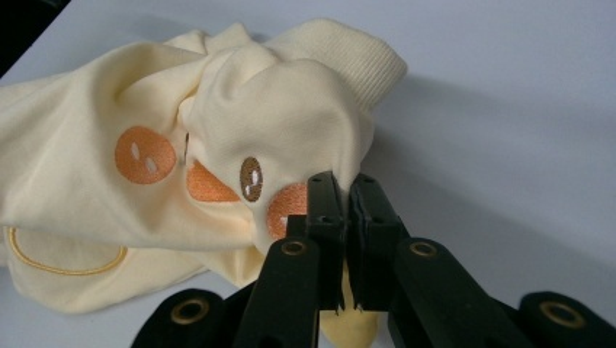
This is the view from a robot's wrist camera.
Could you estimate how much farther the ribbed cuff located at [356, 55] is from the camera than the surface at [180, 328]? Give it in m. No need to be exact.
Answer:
0.06
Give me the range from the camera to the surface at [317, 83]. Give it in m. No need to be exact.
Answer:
0.09
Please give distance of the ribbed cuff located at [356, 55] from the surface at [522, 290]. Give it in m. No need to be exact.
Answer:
0.10
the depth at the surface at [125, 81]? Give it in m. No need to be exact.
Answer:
0.16
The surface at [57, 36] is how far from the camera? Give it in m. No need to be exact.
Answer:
0.40
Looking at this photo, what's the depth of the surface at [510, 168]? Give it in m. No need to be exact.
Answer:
0.13
